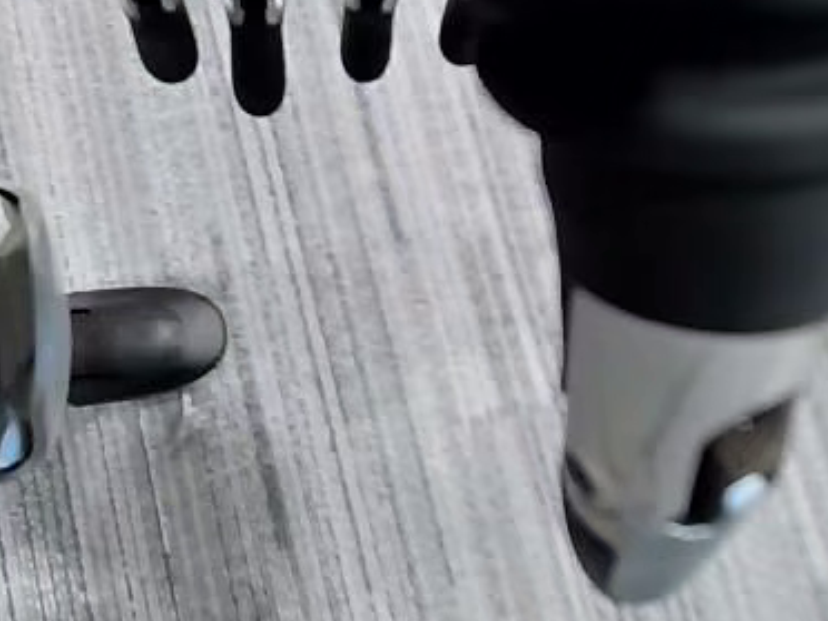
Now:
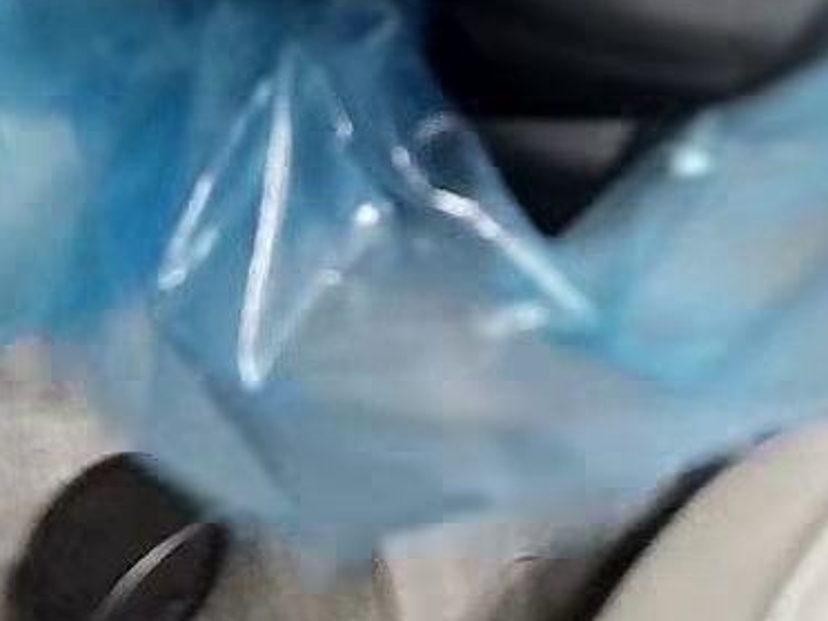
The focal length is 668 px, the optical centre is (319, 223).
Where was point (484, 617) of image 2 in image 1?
out of view
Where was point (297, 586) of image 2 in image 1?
out of view
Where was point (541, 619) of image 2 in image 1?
out of view
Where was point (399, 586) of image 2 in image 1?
out of view
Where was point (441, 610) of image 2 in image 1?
out of view
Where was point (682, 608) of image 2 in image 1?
out of view
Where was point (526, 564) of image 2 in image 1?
out of view
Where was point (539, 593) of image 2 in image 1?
out of view
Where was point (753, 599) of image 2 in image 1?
out of view
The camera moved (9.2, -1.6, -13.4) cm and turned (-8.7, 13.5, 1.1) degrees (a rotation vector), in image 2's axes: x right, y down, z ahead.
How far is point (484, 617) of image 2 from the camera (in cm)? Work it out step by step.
Match in image 1: out of view, so can't triangulate
Estimated depth: about 76.4 cm
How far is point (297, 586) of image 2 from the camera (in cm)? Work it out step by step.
Match in image 1: out of view, so can't triangulate
Estimated depth: about 64.5 cm
